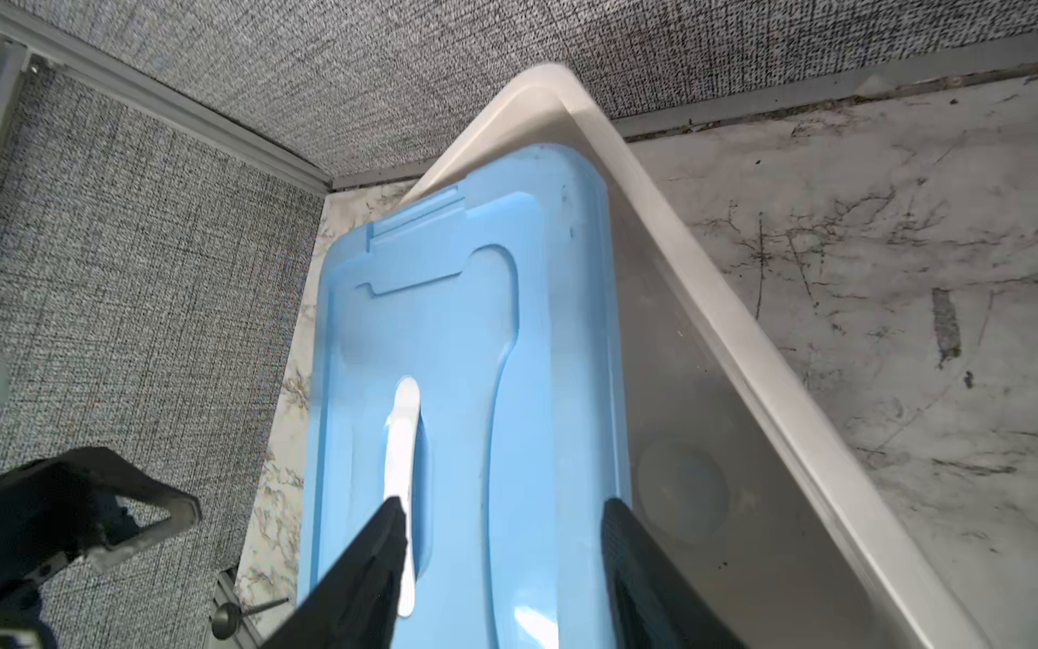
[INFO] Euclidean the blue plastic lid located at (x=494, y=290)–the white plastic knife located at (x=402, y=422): 3.6 inches
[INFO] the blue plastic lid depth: 7.4 inches
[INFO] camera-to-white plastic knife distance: 8.3 inches
